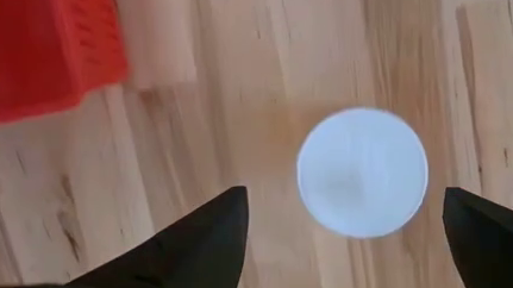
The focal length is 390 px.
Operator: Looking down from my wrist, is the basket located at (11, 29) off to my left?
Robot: Yes.
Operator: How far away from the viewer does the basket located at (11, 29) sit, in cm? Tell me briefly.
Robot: Somewhere near 20.6 cm.
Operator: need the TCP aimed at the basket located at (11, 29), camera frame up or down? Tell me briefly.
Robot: Up.
